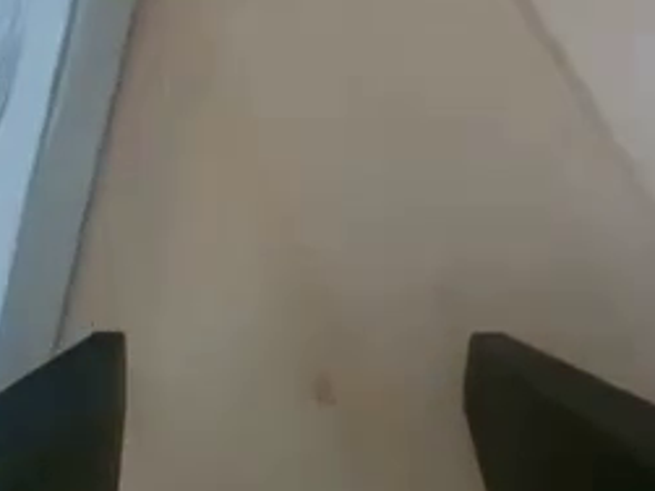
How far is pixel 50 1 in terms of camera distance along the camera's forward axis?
116 mm

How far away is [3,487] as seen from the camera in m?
0.06

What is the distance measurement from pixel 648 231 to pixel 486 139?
0.078 feet

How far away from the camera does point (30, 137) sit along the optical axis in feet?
0.37

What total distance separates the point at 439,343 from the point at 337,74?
1.64 inches

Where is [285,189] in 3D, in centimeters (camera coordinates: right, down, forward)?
(-0.7, -0.8, 12.6)

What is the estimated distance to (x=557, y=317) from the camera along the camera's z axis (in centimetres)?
11.7

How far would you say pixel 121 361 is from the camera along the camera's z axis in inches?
3.90

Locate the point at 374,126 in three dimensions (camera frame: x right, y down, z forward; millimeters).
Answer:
(6, -17, 124)

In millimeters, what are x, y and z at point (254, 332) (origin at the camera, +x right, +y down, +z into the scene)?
(-11, 13, 124)

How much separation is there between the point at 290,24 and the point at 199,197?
30 millimetres

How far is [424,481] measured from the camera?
118 mm

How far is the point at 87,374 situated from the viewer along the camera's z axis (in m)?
0.09

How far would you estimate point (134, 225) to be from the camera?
130 mm

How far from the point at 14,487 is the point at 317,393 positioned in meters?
0.06

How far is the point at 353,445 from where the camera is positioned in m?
0.12
